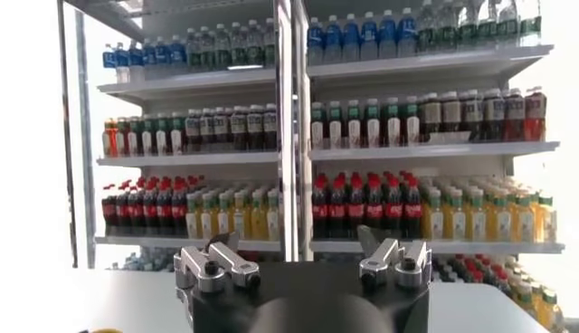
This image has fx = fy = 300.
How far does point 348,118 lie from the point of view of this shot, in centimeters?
119.7 cm
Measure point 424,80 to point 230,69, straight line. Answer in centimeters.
88.0 cm
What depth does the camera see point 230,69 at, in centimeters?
131.3 cm
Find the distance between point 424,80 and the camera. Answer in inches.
53.8 in
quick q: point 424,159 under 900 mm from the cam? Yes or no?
no
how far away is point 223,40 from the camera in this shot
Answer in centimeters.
131.0 cm
